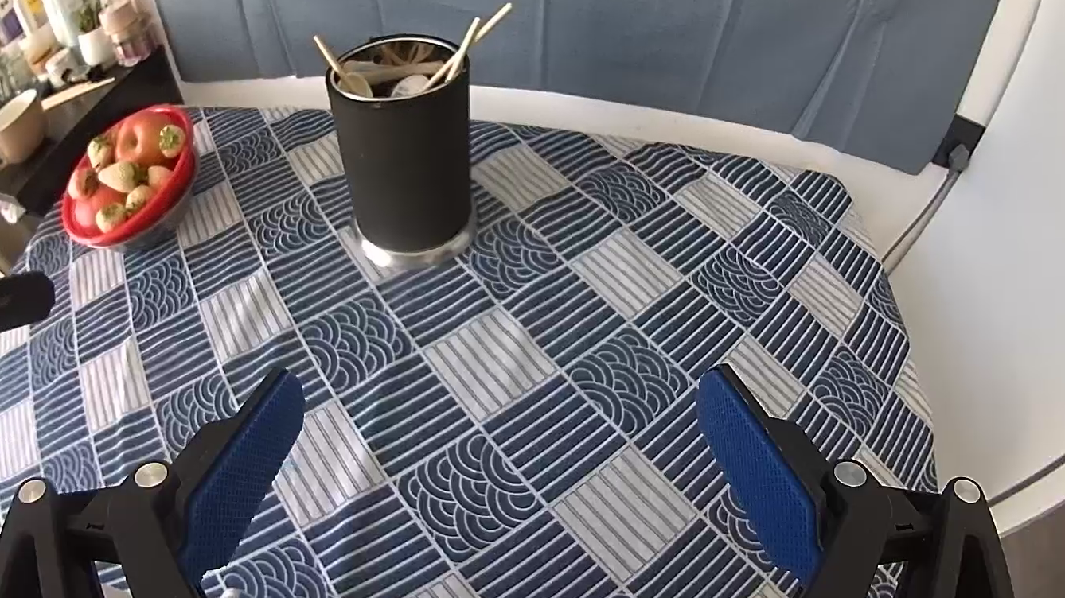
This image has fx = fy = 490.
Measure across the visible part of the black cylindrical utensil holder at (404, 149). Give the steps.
True size ≈ 9.6 cm
Edge pixels: (344, 169), (469, 160)
Size in pixels = sqrt((469 - 344)^2 + (169 - 160)^2) = 125 px
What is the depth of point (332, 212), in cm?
45.6
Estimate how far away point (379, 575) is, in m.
0.247
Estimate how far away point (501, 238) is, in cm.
43.6
